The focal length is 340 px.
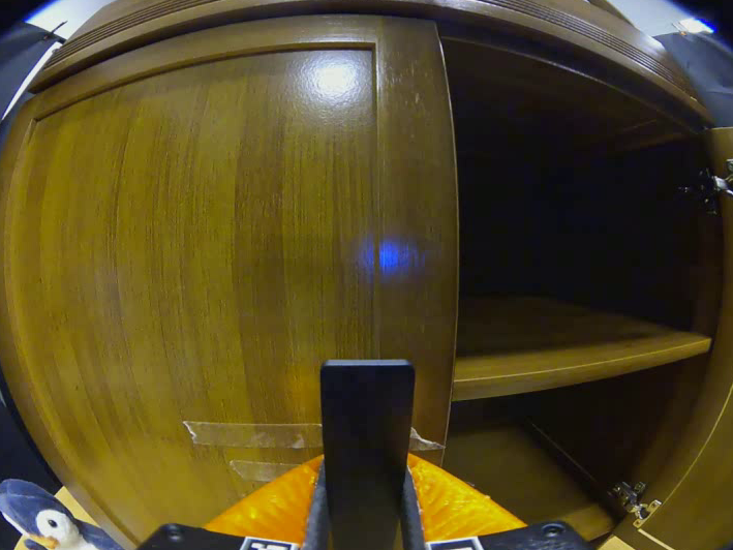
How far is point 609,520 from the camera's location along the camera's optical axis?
19.4 cm

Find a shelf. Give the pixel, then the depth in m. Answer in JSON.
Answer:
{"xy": [571, 349], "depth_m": 0.158}

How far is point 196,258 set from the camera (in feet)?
0.385

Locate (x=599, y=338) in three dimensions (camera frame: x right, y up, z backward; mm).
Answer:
(155, -43, -177)

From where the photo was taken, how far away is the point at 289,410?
128mm

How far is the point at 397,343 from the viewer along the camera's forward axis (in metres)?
0.128

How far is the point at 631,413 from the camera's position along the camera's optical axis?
24.3 cm

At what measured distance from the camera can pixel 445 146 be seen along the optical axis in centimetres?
12.3

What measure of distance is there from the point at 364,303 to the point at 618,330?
0.205m

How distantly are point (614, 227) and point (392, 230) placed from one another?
30.7cm

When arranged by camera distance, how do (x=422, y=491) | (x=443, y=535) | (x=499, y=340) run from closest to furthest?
(x=443, y=535)
(x=422, y=491)
(x=499, y=340)

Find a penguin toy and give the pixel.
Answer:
(55, 536)

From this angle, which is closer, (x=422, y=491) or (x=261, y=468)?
(x=422, y=491)

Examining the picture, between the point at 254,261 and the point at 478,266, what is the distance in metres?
0.319

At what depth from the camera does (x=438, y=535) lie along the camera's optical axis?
0.061 meters

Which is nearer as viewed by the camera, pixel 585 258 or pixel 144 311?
pixel 144 311

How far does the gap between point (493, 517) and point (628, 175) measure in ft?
1.207

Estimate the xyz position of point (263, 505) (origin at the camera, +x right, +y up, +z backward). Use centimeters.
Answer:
(-3.6, -8.5, -8.1)

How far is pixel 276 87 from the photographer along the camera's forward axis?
0.372ft
